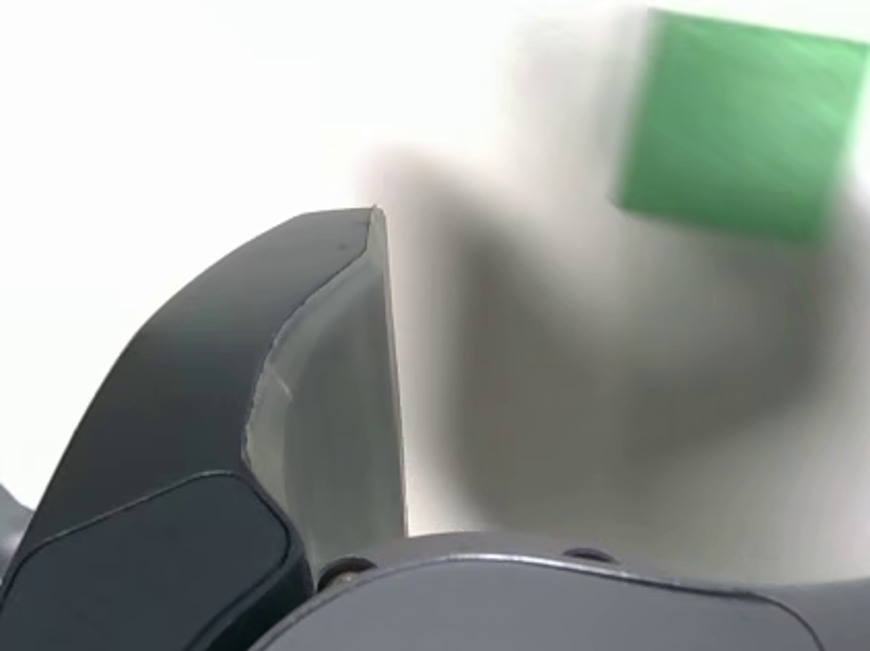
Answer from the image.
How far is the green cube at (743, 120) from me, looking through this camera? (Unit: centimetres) About 15.1 cm
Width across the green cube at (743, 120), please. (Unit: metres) About 0.038 m
